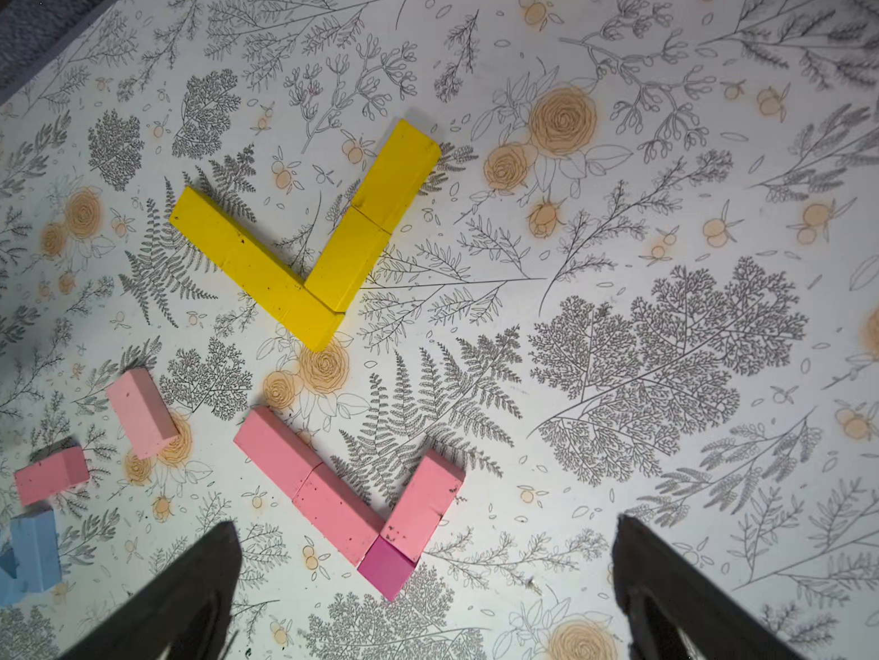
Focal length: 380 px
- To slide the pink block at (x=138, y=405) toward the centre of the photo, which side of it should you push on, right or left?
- left
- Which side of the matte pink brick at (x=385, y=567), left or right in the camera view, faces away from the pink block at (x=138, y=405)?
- right
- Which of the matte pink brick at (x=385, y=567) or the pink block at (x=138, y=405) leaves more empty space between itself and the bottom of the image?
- the pink block
